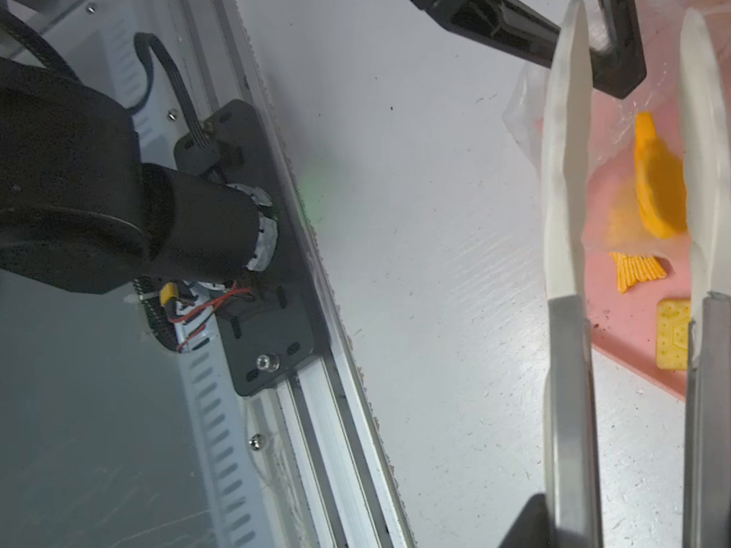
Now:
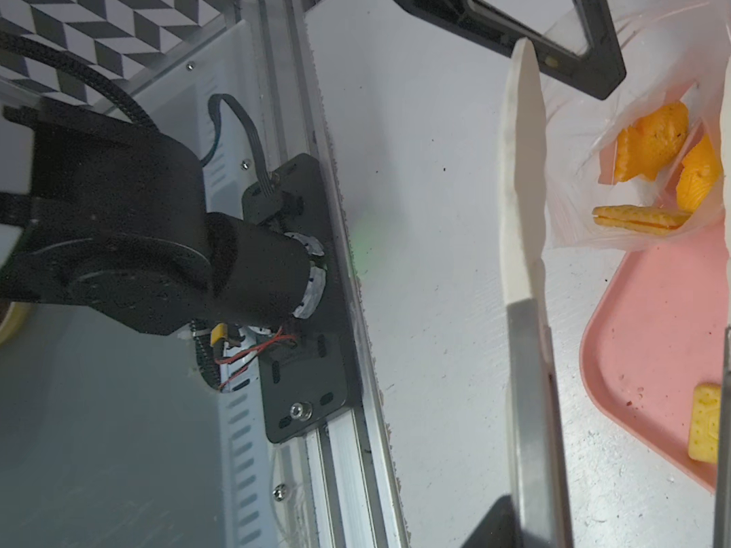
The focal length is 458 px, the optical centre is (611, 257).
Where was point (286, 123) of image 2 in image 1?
[212, 69]
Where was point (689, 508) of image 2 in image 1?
[657, 415]
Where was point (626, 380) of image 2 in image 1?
[591, 305]
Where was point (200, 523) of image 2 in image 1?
[177, 481]
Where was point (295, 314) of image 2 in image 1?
[249, 266]
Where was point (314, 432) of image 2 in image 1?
[284, 382]
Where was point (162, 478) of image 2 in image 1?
[129, 443]
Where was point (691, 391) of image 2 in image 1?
[654, 307]
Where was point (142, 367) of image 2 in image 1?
[89, 336]
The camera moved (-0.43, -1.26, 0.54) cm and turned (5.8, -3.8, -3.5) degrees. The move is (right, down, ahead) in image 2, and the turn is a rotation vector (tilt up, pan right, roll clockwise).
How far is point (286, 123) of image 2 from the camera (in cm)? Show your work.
Match in image 1: (212, 69)
Lens distortion: small, but non-square pixels can throw off triangulation
Depth ≈ 38.6 cm
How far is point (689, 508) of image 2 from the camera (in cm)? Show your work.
Match in image 1: (657, 415)
Lens distortion: small, but non-square pixels can throw off triangulation
Depth ≈ 22.9 cm
